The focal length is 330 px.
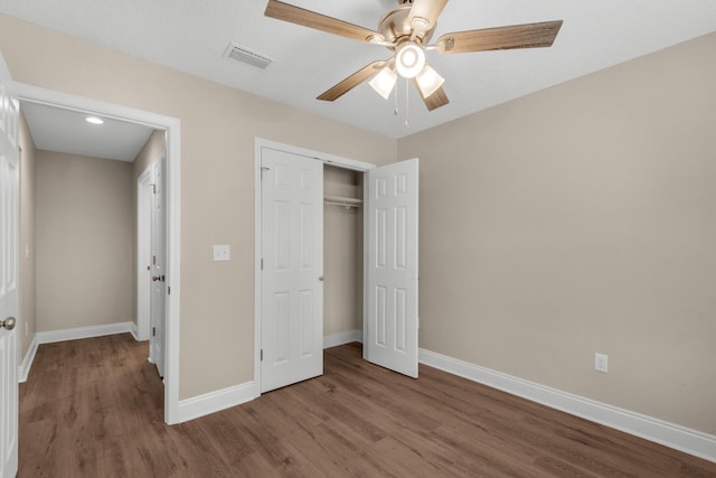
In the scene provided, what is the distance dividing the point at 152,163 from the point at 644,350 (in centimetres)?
468

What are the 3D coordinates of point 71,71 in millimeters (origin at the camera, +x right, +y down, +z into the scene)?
(-1754, -1026, 2029)

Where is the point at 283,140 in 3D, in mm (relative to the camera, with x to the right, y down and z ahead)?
(-680, -899, 3033)

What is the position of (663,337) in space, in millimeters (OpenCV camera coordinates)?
(2018, 649, 2189)

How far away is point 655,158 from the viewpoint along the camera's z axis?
2.23m

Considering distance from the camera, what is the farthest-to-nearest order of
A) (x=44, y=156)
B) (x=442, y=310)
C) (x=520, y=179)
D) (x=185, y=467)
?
1. (x=44, y=156)
2. (x=442, y=310)
3. (x=520, y=179)
4. (x=185, y=467)

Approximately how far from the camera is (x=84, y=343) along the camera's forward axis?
4.32 meters

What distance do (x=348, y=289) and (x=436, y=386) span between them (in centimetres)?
167

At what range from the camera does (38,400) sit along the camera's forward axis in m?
2.74

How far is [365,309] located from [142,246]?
9.82ft

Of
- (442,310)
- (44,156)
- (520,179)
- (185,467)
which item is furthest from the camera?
(44,156)

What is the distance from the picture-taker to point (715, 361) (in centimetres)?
201

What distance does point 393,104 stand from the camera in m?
3.05

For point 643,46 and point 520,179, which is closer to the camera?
point 643,46

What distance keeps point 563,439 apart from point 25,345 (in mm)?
4890

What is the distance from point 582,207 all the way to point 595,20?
125cm

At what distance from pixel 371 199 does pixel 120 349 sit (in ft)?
11.7

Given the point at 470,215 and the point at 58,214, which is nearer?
the point at 470,215

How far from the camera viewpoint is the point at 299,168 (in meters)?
3.15

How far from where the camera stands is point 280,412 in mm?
2568

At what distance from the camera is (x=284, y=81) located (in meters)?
2.59

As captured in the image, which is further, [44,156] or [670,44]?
[44,156]

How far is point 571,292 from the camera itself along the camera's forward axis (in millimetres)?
2592
